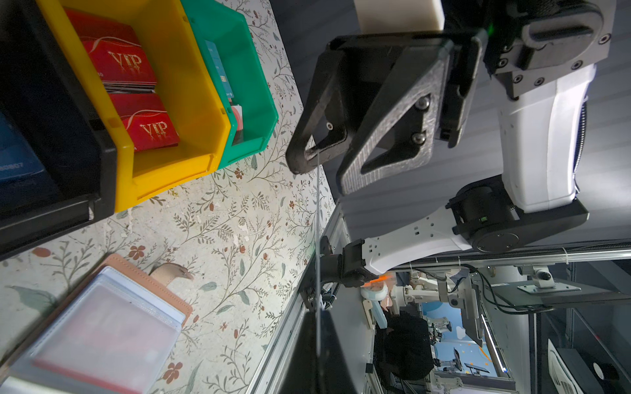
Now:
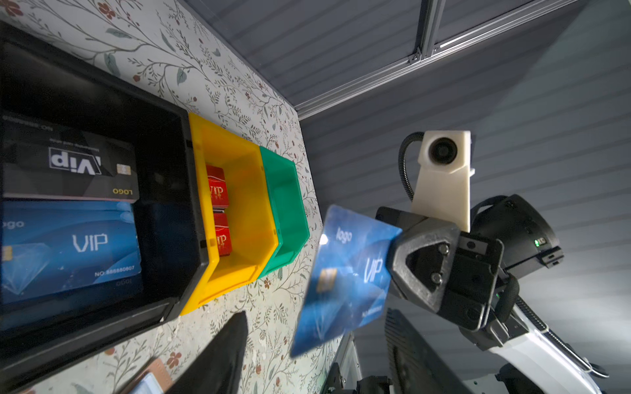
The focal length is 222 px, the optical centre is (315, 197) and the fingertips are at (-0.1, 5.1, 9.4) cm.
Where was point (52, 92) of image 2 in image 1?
out of view
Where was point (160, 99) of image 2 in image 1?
out of view
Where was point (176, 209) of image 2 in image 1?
[44, 82]
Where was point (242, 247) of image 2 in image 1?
[190, 134]
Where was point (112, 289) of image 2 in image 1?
[6, 192]
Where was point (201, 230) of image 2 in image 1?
[88, 107]
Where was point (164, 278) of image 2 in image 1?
[75, 173]
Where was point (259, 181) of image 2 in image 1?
[185, 39]
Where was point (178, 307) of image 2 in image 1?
[105, 202]
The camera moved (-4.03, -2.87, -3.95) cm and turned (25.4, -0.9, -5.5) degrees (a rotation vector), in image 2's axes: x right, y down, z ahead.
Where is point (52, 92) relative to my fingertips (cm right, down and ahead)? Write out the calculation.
Same point in image 1: out of view, so can't triangulate
Depth ≈ 14.8 cm
Right of the camera ≈ -17.6 cm
Down from the camera ≈ -6.6 cm
From the fingertips = (right, down, depth) − fingertips = (-17.6, -6.6, 14.8) − (-0.1, 5.1, 9.4) = (-17.5, -11.7, 5.4) cm
Would closing now pinch that exact spot? no
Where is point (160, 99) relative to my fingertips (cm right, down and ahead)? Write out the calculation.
Same point in image 1: out of view, so can't triangulate
Depth ≈ 19.1 cm
Right of the camera ≈ -13.4 cm
Down from the camera ≈ -7.9 cm
From the fingertips = (right, down, depth) − fingertips = (-13.4, -7.9, 19.1) − (-0.1, 5.1, 9.4) = (-13.3, -13.0, 9.7) cm
Would closing now pinch that exact spot? no
